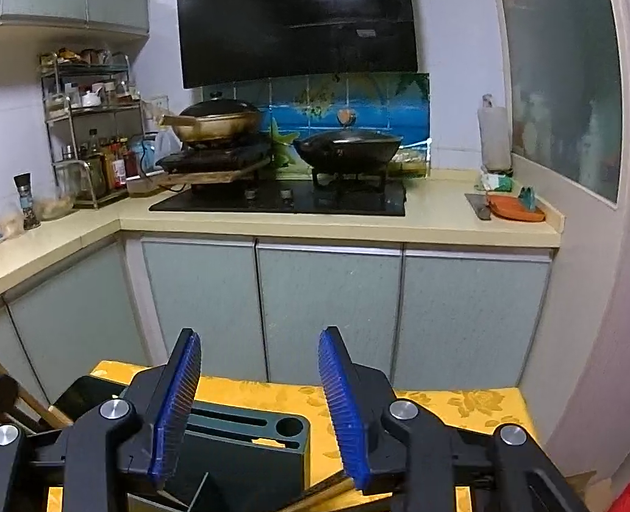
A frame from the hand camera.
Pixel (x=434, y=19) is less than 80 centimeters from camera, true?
No.

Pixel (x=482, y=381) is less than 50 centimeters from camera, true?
No.

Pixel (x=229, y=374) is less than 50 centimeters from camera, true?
No.

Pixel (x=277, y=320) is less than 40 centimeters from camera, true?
No.

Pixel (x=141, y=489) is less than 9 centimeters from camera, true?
Yes.

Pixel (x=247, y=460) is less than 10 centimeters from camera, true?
No.

